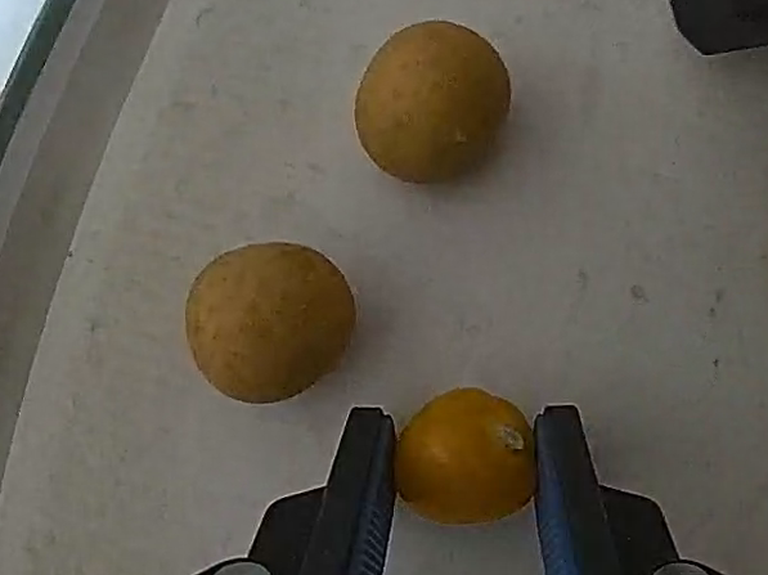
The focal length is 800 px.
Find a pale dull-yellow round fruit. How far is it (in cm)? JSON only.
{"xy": [268, 309], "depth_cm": 11.6}
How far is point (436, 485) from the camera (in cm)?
11.2
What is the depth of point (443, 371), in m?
0.13
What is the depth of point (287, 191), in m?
0.14
